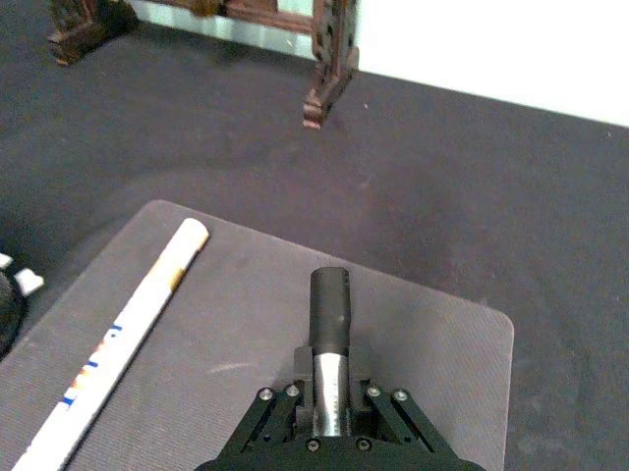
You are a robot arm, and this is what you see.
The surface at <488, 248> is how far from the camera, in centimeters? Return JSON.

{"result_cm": 23.0}

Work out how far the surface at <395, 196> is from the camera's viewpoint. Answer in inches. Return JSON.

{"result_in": 10.1}

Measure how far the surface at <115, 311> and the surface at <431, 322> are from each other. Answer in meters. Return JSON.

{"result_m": 0.164}

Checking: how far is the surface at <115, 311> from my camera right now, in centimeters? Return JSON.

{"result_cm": 20.0}

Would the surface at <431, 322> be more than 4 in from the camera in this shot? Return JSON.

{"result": true}

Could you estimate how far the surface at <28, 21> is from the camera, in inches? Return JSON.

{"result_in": 16.2}

